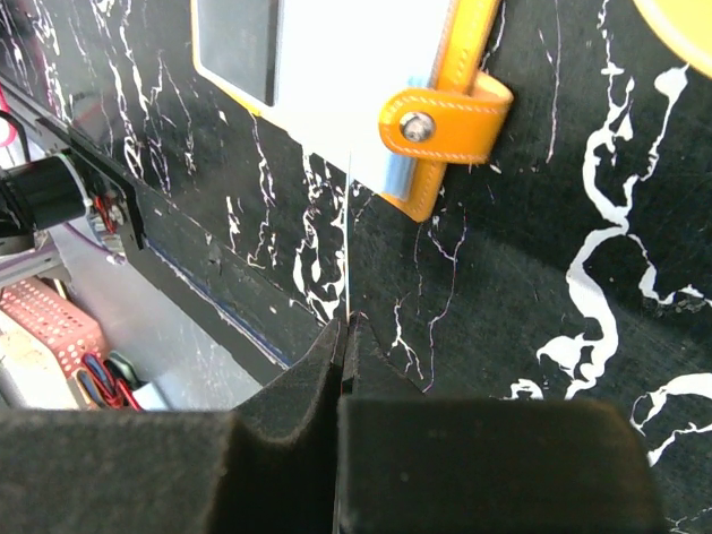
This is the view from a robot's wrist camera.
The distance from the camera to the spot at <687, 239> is 0.132 meters.
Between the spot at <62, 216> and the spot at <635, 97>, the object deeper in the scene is the spot at <62, 216>.
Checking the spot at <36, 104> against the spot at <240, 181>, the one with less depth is the spot at <240, 181>.
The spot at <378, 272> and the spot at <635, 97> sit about 0.134 meters from each other.
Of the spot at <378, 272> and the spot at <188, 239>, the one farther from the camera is the spot at <188, 239>.
